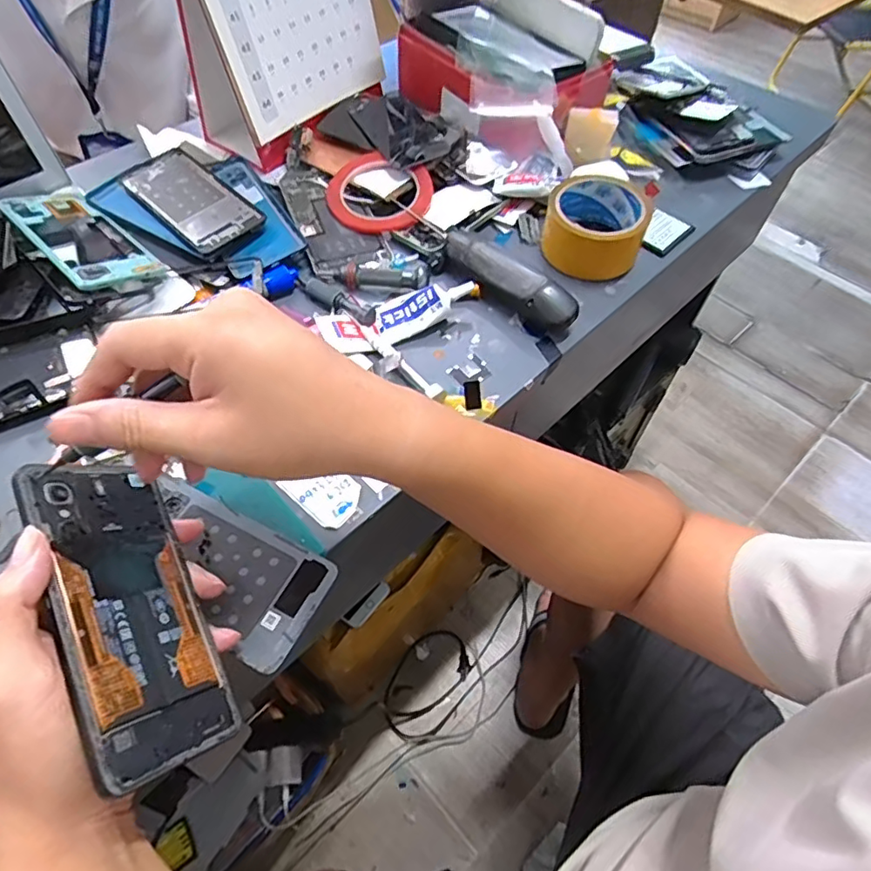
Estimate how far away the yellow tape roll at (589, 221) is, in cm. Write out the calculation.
Edge pixels: (542, 228), (647, 228)
True size parallel to the image plane ≈ 10.2 cm
Apparent size = 647 - 542 = 105 px
Focal length ≈ 560 px
Distance from the camera = focal length * true size / apparent size = 560 * 10.2 / 105 = 54.4 cm
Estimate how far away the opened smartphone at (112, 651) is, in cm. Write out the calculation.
Edge pixels: (66, 464), (163, 776)
True size parallel to the image plane ≈ 16.6 cm
Apparent size = sqrt((163 - 66)^2 + (776 - 464)^2) = 327 px
Distance from the camera = focal length * true size / apparent size = 560 * 16.6 / 327 = 28.4 cm
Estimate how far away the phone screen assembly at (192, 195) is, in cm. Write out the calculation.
Edge pixels: (147, 164), (239, 240)
True size parallel to the image plane ≈ 11.6 cm
Apparent size = sqrt((239 - 147)^2 + (240 - 164)^2) = 119 px
Distance from the camera = focal length * true size / apparent size = 560 * 11.6 / 119 = 54.6 cm
